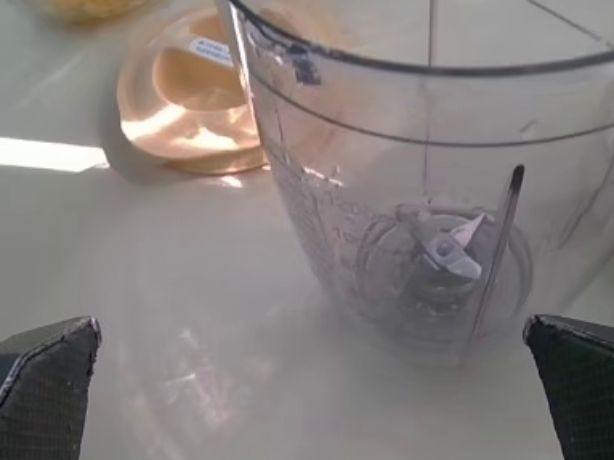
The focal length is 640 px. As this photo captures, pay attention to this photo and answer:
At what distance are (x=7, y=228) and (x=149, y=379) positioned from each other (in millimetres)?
140

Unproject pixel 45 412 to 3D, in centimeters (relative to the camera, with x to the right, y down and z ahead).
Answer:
(-3.2, 2.2, 7.4)

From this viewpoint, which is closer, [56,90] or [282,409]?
[282,409]

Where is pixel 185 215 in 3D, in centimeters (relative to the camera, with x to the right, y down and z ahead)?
(-6.7, -0.8, 34.8)

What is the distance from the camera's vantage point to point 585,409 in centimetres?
8.5

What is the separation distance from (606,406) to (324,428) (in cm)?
20.1

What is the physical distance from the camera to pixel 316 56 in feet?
0.404

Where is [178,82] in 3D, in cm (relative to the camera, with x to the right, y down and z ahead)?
(-7.6, -8.7, 38.0)

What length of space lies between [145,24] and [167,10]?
1.9cm

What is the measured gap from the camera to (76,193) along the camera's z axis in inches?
14.49

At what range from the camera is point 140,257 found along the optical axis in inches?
13.19

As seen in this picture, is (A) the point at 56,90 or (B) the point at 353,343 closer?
(B) the point at 353,343

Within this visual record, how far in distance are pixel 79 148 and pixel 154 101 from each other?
61mm

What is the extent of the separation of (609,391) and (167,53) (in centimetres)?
35.5

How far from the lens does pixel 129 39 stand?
1.448 feet

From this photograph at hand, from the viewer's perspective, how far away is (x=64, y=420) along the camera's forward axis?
0.080 metres

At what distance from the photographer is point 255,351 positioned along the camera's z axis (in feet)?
0.965

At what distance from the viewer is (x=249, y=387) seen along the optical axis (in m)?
0.284

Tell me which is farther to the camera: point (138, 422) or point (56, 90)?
point (56, 90)

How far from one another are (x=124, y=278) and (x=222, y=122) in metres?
0.101

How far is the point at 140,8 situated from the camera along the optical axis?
1.498 feet
